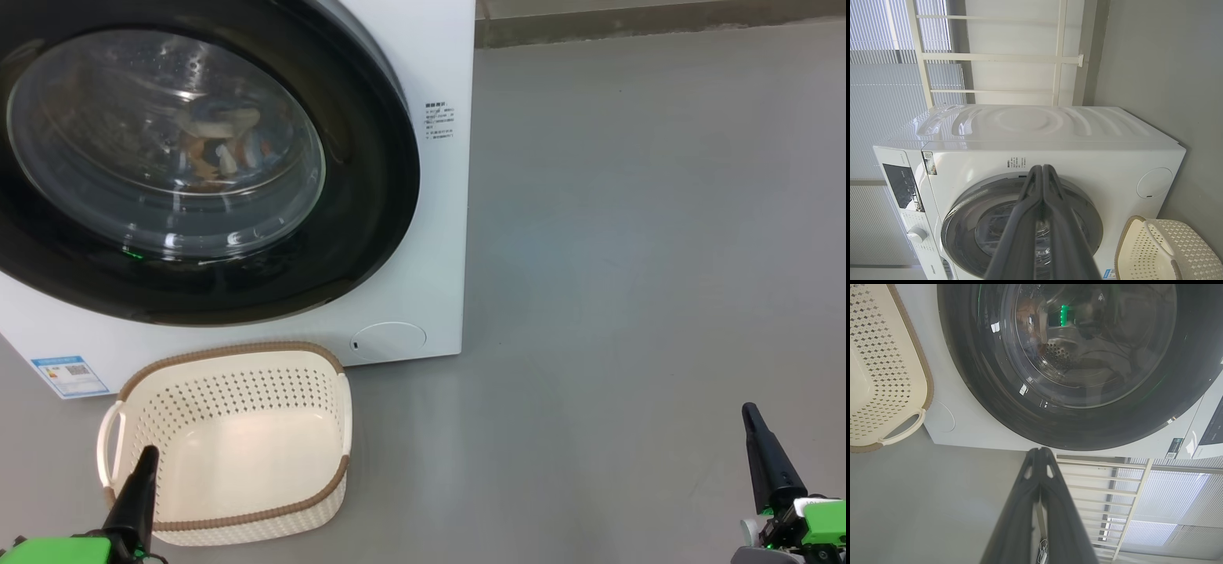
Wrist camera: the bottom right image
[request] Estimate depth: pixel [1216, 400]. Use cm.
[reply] 32.9
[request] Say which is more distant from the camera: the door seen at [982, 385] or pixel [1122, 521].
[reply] pixel [1122, 521]
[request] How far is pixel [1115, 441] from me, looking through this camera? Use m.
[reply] 0.378
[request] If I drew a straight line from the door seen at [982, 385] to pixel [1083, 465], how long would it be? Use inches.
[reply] 56.1
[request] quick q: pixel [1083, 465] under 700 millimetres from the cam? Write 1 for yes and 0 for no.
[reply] 0
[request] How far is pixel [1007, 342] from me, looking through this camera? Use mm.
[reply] 362
